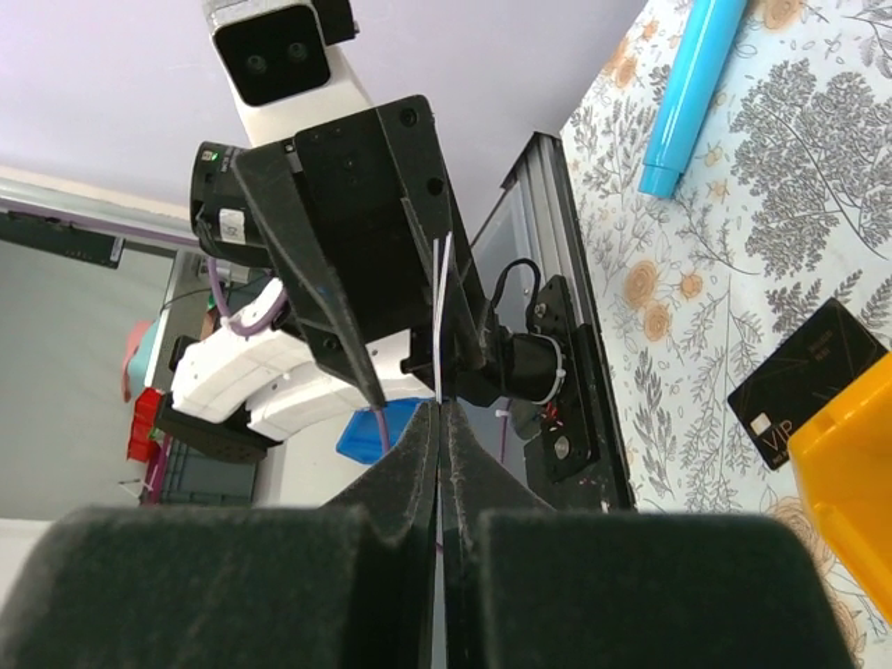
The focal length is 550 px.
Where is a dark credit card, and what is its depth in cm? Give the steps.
Position in the image: (831, 349)
Edge pixels: (750, 436), (861, 324)
Apparent size = √((861 - 750)² + (436 - 324)²) = 158 px
Real size ≈ 8.4 cm
Depth = focal length × real size / apparent size = 550 × 8.4 / 158 = 29.2 cm
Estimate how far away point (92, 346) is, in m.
2.34
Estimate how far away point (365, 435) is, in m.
0.91
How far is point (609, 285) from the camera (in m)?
0.48
